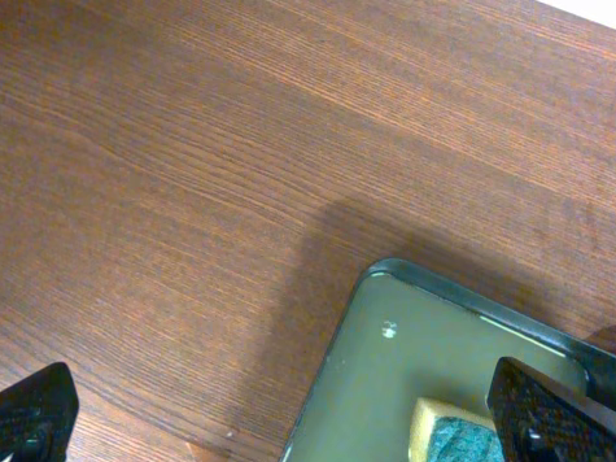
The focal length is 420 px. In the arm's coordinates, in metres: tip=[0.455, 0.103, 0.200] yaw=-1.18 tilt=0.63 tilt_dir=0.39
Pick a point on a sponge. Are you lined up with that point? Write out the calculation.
Sponge: at (454, 440)
Where the gripper would land if it went straight down: (283, 332)
Gap right in the picture ≈ 0.107 m
Gap up in the picture ≈ -0.063 m
Picture right, in the arm's axes = (cos(yaw), sin(yaw)) = (cos(-1.18), sin(-1.18)) = (0.381, -0.925)
Picture up, in the arm's axes = (-sin(yaw), cos(yaw)) = (0.925, 0.381)
Move = gap right × picture right + gap up × picture up = 0.107 × (0.381, -0.925) + (-0.063) × (0.925, 0.381) = (-0.018, -0.123) m
New position = tip + move = (0.455, 0.103) + (-0.018, -0.123) = (0.437, -0.020) m
Distance to move = √((-0.018)² + (-0.123)²) = 0.124 m
Lined up (within 0.02 m)? 0.124 ≥ 0.02, so no
